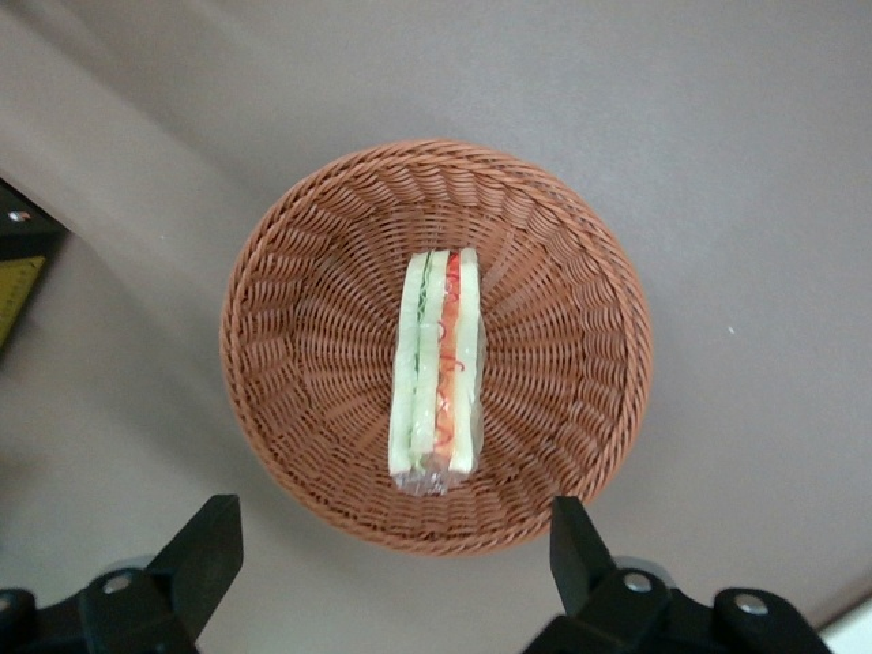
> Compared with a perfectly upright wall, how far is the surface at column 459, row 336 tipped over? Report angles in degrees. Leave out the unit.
53
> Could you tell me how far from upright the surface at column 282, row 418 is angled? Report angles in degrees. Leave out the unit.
31
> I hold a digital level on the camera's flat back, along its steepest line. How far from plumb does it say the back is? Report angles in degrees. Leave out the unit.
74
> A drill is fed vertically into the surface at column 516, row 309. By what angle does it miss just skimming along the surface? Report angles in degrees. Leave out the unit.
80
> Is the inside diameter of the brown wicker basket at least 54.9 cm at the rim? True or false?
false
